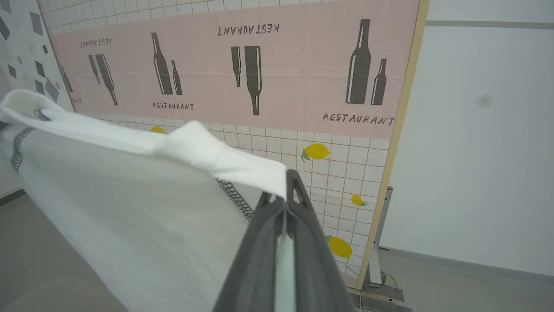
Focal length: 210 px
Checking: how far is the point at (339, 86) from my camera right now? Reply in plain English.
The depth is 21.2 in.
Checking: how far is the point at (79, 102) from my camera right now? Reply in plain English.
The depth is 31.8 in.
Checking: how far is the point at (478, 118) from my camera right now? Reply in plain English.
The depth is 24.4 in.
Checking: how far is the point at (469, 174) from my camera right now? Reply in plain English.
The depth is 26.9 in.
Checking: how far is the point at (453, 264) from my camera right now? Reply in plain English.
The depth is 32.6 in.
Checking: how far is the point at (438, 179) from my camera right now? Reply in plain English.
The depth is 28.4 in.
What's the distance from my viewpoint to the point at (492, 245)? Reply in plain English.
29.6 in.
